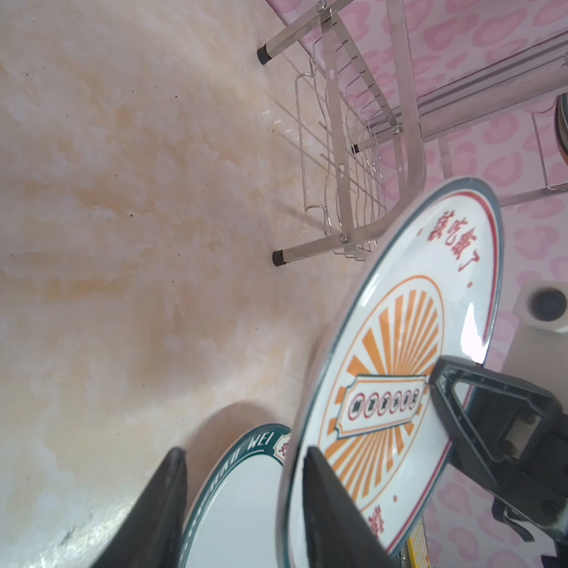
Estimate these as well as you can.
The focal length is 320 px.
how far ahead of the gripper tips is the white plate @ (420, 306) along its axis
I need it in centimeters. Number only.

6.5

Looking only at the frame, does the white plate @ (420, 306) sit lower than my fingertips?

no

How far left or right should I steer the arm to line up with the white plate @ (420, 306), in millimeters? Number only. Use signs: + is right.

+84

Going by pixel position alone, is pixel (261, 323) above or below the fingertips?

above

